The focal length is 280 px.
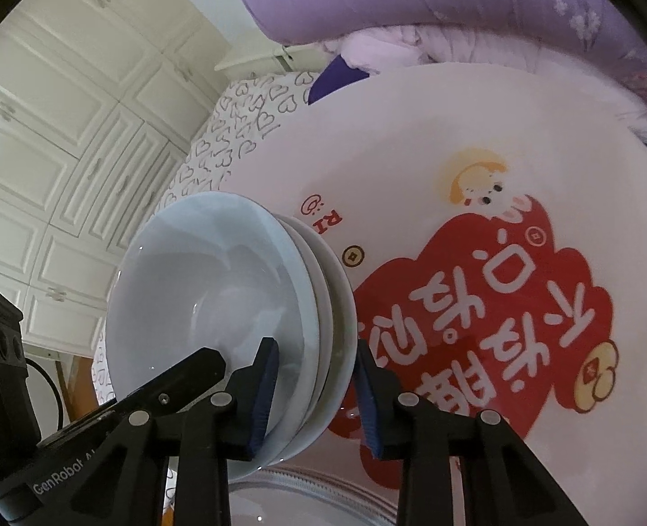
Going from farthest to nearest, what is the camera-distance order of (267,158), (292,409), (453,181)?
(267,158), (453,181), (292,409)

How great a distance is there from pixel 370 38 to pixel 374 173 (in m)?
0.410

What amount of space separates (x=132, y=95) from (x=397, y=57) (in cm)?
144.7

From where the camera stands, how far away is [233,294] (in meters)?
0.141

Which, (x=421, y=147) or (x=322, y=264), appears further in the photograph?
(x=421, y=147)

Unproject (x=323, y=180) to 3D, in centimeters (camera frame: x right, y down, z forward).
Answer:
(0.0, -7.3, 23.9)

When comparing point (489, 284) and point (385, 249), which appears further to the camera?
point (385, 249)

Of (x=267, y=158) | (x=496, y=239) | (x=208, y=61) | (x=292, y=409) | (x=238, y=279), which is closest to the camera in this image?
(x=292, y=409)

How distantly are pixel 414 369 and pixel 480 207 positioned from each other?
0.395ft

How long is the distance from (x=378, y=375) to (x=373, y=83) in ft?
0.972

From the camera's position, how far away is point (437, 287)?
0.170m

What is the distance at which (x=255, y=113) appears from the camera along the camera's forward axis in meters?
1.031

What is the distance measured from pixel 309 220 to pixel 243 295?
107 mm

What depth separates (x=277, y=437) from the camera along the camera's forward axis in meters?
0.080

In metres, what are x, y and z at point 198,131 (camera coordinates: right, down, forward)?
(-0.781, -0.840, 1.495)

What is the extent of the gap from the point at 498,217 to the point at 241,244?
0.168m

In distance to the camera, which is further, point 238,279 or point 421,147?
point 421,147

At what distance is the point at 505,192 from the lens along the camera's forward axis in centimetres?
16.9

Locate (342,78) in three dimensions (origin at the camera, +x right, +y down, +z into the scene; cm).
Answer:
(4.4, -39.0, 49.3)

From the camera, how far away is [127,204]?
1.307 m

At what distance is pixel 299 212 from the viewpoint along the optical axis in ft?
0.776

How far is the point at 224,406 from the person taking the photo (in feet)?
0.218

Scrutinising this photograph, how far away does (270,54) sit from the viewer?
93.8 centimetres
